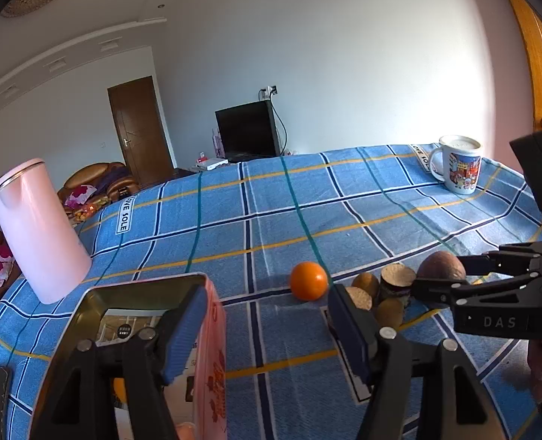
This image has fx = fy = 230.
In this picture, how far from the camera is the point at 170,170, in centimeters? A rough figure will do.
around 416 cm
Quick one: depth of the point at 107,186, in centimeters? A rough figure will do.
around 267 cm
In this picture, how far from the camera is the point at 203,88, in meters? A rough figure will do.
around 2.30 m
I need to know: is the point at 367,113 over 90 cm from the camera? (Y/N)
Y
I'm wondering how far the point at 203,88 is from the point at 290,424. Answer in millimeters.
around 2884 mm
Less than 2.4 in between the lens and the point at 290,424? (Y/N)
N
